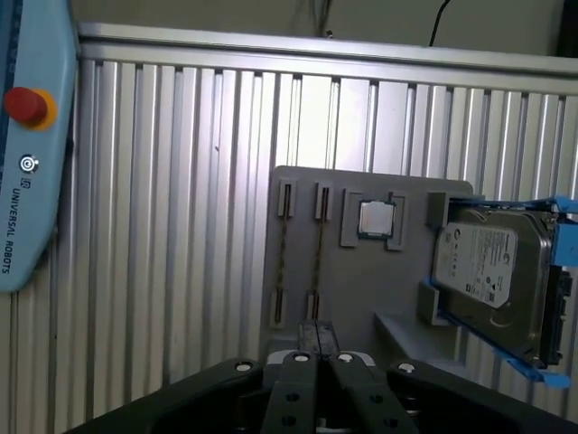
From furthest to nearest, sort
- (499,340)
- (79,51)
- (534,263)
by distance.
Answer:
(79,51)
(499,340)
(534,263)

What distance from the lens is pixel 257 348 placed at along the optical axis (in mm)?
375

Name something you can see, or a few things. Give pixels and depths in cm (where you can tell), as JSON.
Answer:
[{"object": "blue bracket", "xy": [565, 245]}, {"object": "flat grey plastic tray", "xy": [361, 294], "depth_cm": 36.8}, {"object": "small square silver processor chip", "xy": [375, 219], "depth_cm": 35.2}, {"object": "ribbed aluminium table", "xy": [181, 226], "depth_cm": 36.6}, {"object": "ram", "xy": [318, 254], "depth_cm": 36.1}, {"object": "red button", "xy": [26, 107], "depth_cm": 30.0}]

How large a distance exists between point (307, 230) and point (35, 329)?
304 millimetres

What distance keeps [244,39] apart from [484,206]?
0.273 m

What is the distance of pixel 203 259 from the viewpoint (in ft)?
1.208

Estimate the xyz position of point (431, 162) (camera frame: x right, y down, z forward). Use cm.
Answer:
(14.6, -6.0, 36.7)

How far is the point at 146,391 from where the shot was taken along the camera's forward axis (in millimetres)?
374

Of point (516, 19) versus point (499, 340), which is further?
point (516, 19)

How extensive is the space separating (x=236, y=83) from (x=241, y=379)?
0.322 metres

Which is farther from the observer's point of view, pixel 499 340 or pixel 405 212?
pixel 405 212

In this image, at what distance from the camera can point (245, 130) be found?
0.362 metres

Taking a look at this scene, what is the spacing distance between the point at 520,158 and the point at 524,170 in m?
0.013

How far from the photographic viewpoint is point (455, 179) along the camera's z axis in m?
0.368

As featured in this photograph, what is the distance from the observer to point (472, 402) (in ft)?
0.280

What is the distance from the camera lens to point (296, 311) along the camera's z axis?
1.203ft

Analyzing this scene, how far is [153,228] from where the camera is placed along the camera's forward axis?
1.200 ft

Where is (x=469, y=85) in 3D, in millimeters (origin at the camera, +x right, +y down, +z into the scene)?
(185, -139, 364)
